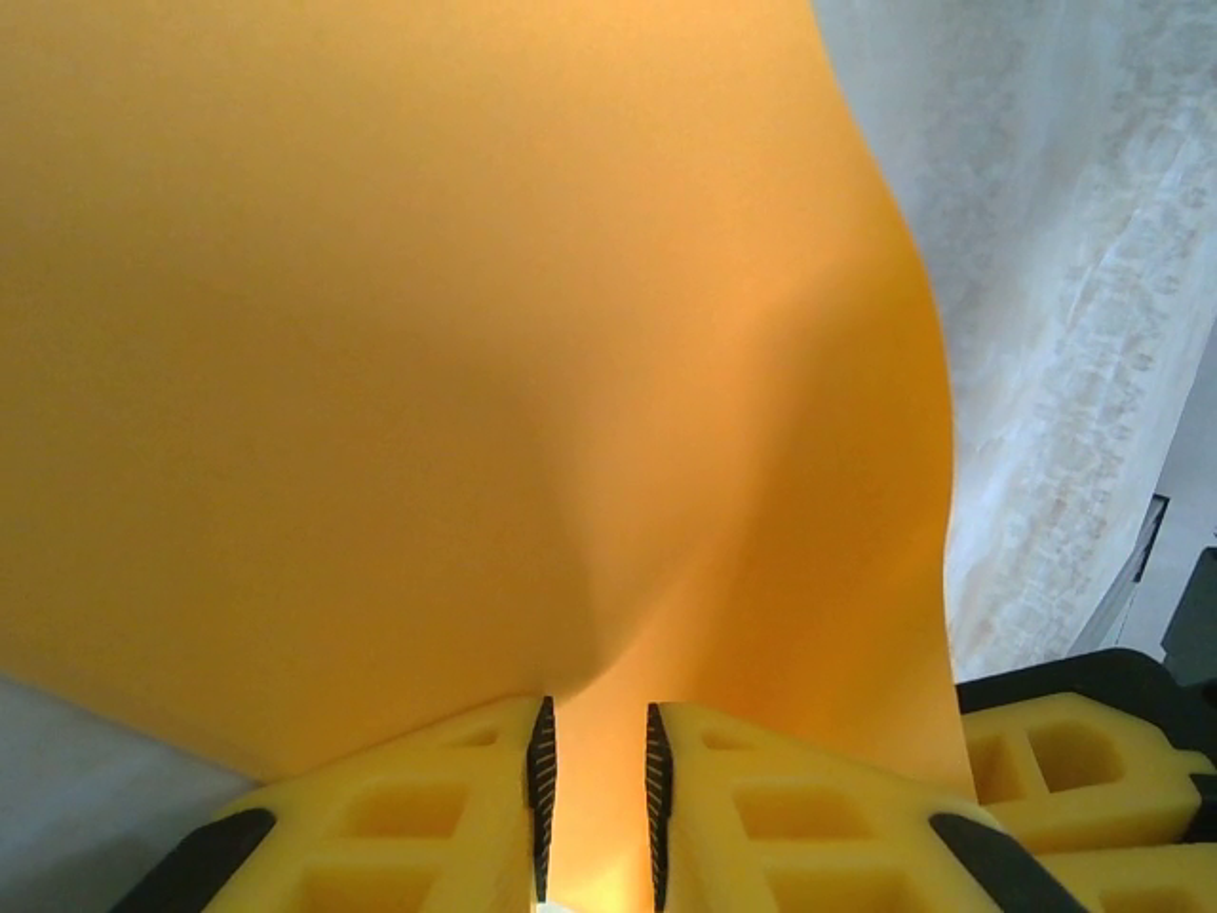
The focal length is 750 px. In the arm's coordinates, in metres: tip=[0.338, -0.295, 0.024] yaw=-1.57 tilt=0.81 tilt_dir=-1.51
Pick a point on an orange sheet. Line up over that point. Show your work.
Orange sheet: at (476, 350)
Spot straight below the gripper: (569, 713)
Error right in the image ≈ -0.011 m
Error up in the image ≈ 0.050 m
Image right, in the arm's axes = (cos(yaw), sin(yaw)) = (cos(-1.57), sin(-1.57)) = (0.001, -1.000)
Image up, in the arm's axes = (-sin(yaw), cos(yaw)) = (1.000, 0.001)
Move = error right × image right + error up × image up = -0.011 × (0.001, -1.000) + 0.050 × (1.000, 0.001) = (0.050, 0.011) m
Goal = tip + move = (0.338, -0.295) + (0.050, 0.011) = (0.388, -0.284) m
Length of the move = √(0.050² + 0.011²) = 0.051 m
Lined up to begin with (within 0.02 m)? 0.051 ≥ 0.02, so no
